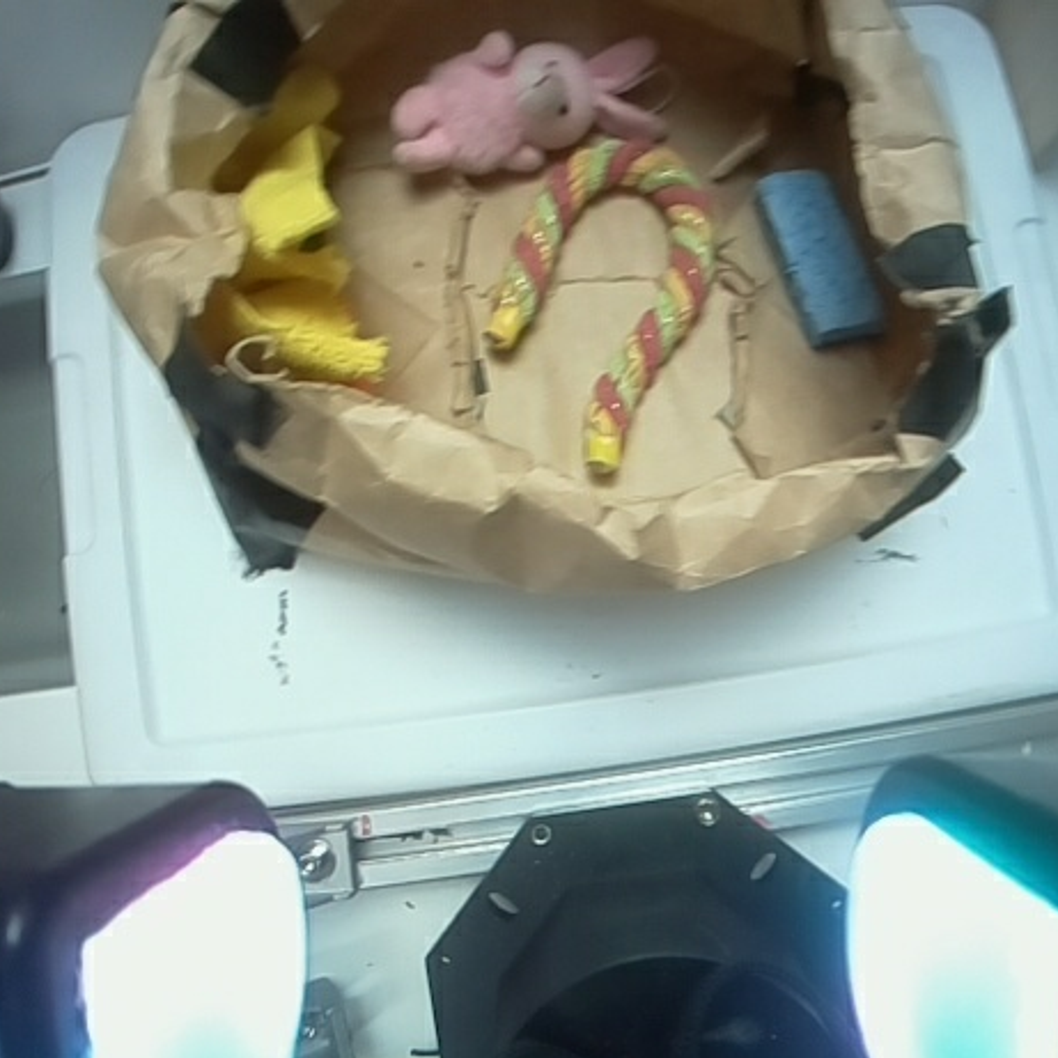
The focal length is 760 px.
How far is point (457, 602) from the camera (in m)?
0.305
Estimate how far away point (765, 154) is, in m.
0.300
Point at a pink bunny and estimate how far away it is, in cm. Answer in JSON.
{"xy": [489, 109], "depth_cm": 28.2}
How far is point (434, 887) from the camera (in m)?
0.298
